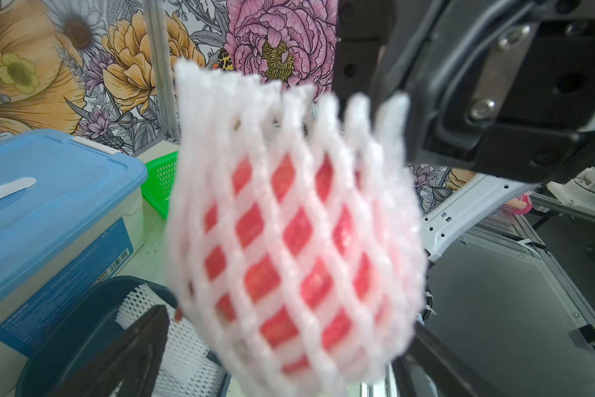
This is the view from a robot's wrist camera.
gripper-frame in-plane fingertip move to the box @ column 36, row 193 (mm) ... left 339 / down 54
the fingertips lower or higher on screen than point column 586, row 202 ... lower
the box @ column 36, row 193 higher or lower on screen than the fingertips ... higher
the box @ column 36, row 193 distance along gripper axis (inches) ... 8.5
